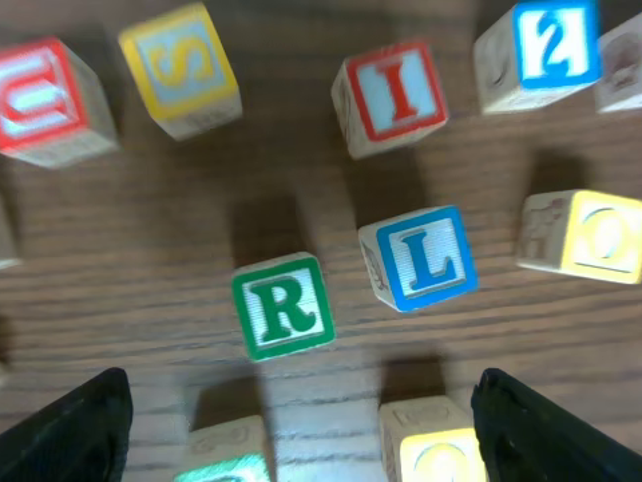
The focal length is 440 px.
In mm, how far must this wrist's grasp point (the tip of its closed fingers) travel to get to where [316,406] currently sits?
87

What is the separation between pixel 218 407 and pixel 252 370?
2.0 centimetres

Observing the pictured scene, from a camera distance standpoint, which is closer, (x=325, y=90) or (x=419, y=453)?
(x=419, y=453)

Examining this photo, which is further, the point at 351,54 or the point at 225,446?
the point at 351,54

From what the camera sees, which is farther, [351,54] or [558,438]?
[351,54]

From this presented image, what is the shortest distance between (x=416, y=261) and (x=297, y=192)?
5.5 cm

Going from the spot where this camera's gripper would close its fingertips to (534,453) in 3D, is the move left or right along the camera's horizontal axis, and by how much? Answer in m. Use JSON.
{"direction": "right", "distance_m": 0.039}

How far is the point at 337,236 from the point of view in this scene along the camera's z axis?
0.17 meters

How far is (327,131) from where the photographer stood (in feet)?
0.57

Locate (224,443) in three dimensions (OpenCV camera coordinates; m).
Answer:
(-0.035, 0.073, 0.153)

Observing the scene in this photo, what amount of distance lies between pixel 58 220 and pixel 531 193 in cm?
19.0

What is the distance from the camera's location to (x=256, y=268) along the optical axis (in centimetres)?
14.7

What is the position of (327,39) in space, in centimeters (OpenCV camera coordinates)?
(0.2, -8.0, 17.3)

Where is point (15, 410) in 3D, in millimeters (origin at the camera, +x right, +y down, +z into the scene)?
(-118, 65, 160)

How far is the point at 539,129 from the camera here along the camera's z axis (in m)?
0.18

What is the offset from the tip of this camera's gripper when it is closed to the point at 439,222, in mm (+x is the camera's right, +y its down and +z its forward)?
(46, -40, 54)

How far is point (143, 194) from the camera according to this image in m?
0.17

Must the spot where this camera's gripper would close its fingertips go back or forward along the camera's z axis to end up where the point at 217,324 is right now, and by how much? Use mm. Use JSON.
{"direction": "forward", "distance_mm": 74}

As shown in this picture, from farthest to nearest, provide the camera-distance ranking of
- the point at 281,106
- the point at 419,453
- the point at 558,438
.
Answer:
the point at 281,106 > the point at 419,453 > the point at 558,438

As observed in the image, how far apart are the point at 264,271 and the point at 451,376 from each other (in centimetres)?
9.5

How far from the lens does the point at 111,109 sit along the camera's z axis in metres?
0.16

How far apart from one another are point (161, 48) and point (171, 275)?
0.08 m

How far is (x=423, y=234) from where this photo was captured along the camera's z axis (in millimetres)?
148

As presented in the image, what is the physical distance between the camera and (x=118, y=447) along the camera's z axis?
0.09 m

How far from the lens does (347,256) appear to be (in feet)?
0.58

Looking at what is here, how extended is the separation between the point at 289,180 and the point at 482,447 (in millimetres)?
115

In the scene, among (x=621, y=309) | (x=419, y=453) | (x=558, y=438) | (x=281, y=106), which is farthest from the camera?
(x=621, y=309)
